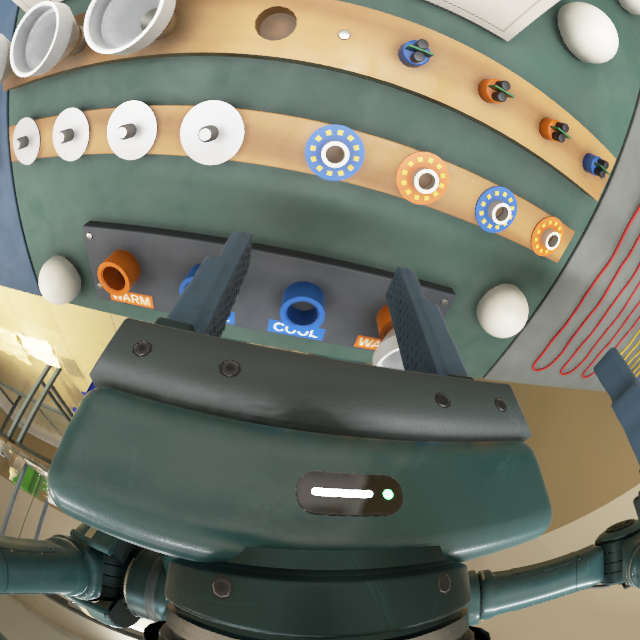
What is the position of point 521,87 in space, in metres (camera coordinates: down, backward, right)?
(-0.167, -0.129, 0.145)

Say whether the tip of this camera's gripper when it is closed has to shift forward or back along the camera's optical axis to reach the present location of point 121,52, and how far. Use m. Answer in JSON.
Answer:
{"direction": "back", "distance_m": 0.062}

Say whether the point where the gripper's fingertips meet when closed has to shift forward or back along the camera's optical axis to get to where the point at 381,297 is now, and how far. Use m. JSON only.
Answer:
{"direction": "forward", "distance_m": 0.113}

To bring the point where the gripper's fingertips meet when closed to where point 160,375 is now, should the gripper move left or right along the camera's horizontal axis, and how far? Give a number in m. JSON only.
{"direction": "left", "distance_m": 0.034}

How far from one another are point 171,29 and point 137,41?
50 millimetres

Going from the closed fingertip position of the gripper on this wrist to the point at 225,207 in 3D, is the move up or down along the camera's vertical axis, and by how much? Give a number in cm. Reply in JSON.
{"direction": "up", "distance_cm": 6.4}

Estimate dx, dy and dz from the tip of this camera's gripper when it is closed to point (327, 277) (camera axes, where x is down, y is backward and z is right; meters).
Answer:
(-0.008, -0.101, 0.005)

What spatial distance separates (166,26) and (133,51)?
0.095 ft

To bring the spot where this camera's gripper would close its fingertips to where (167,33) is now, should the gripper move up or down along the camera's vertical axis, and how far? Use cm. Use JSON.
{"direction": "up", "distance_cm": 16.3}

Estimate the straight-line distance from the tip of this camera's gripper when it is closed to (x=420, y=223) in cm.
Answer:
12.7

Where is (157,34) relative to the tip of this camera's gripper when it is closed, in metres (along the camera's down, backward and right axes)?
(-0.131, 0.060, -0.092)

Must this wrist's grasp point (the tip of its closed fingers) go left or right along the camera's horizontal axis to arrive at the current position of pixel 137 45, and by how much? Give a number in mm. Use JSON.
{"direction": "left", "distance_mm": 102}

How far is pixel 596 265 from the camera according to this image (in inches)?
9.41

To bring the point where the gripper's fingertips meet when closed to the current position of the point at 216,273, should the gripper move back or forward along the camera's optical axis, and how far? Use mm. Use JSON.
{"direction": "back", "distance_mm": 45}

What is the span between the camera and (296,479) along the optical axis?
4.4 cm

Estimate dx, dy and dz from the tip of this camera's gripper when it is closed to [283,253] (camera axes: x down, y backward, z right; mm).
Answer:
(-27, -89, -32)

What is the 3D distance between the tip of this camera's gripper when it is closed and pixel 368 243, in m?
0.11

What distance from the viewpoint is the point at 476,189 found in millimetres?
195

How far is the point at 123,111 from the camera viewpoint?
0.490ft
